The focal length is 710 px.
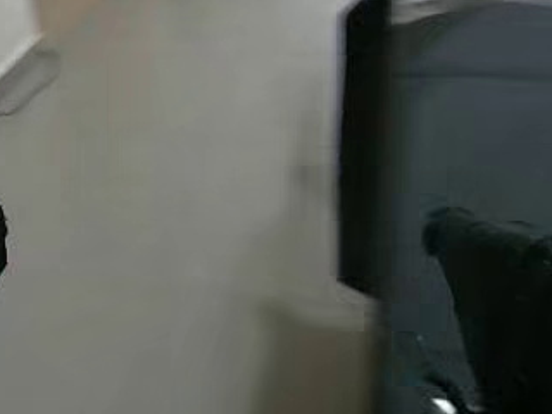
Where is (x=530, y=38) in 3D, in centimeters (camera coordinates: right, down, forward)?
(14.9, -10.0, 43.1)

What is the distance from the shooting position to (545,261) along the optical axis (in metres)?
0.083

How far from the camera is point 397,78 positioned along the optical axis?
408 mm

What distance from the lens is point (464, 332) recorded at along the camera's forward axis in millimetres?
101

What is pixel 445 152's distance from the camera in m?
0.338

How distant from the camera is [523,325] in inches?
3.40

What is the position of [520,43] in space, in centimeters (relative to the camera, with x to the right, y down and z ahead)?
(14.1, -9.6, 42.5)

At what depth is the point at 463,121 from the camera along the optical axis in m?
0.360

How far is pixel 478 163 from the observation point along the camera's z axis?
0.330 m

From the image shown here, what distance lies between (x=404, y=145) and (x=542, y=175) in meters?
0.061

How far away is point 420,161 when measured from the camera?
335 mm

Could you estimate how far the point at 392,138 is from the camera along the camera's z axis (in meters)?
0.357

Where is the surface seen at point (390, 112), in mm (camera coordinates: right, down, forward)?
(60, -50, 380)
